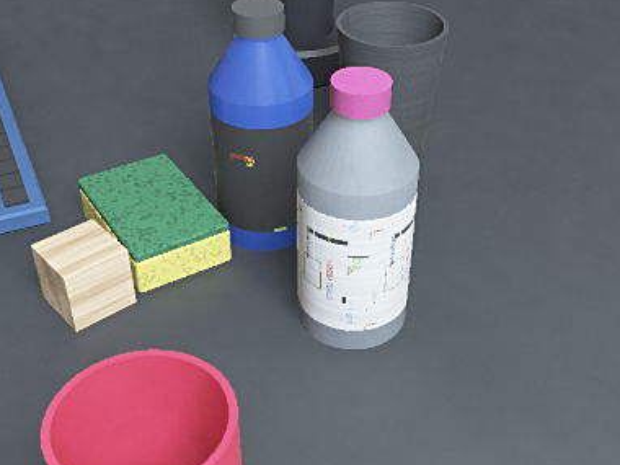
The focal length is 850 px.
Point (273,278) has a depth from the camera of 21.0 inches.
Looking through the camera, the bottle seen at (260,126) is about 19.6 inches away.
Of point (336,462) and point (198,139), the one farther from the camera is point (198,139).
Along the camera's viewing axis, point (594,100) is 28.3 inches out.
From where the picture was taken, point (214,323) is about 19.7 inches away.
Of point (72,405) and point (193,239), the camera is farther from point (193,239).
